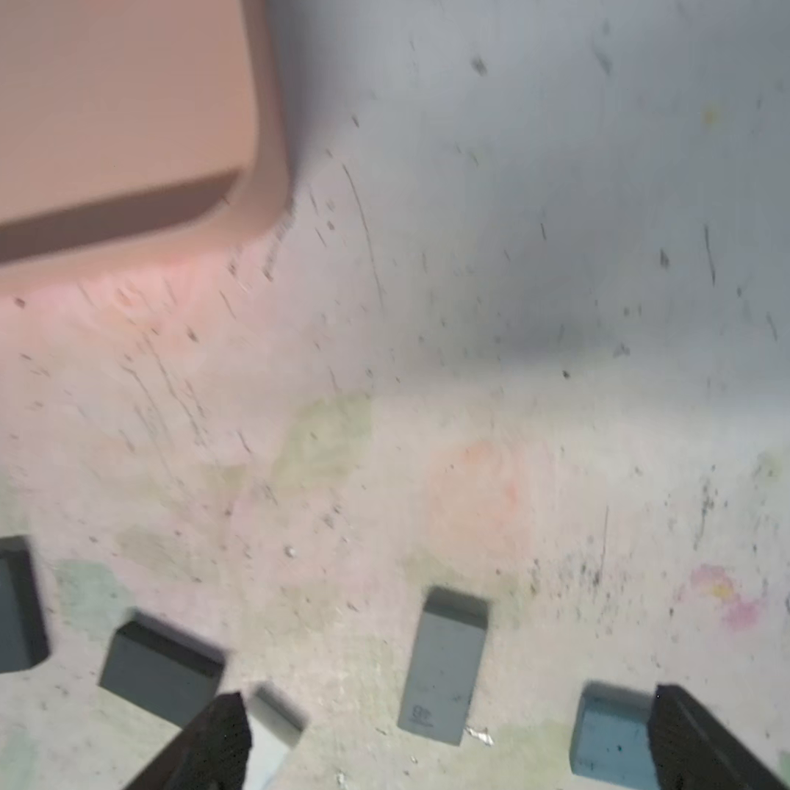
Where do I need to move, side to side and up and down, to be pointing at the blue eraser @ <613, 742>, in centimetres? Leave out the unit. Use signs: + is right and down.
(6.4, 8.9)
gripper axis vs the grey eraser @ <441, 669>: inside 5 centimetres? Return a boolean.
False
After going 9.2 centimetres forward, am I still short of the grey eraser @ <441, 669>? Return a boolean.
False
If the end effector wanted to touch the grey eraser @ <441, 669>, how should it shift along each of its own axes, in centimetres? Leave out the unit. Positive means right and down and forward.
(0.1, 7.0, 6.5)
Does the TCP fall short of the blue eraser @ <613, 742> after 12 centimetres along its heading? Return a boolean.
False
